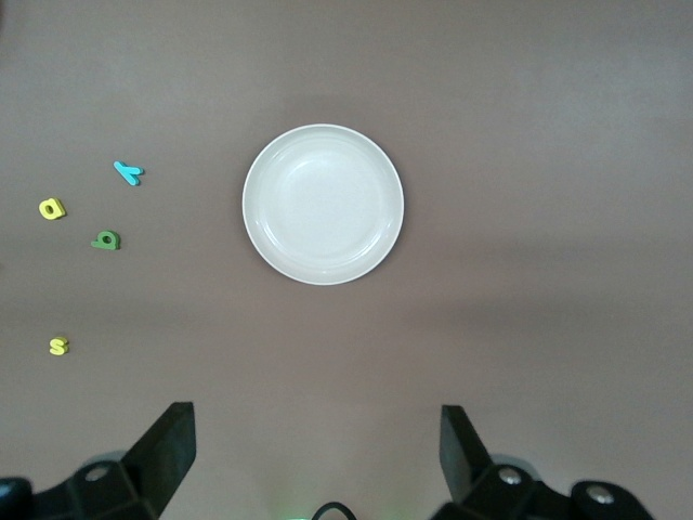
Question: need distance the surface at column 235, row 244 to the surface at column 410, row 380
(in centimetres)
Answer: 31.1

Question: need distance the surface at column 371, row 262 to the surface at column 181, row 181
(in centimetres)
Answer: 26.4

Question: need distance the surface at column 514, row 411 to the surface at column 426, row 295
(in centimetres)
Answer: 22.7

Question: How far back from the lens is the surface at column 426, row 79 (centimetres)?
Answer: 49.9

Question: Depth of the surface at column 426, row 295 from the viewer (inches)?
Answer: 22.3

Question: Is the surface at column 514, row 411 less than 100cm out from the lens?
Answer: Yes.

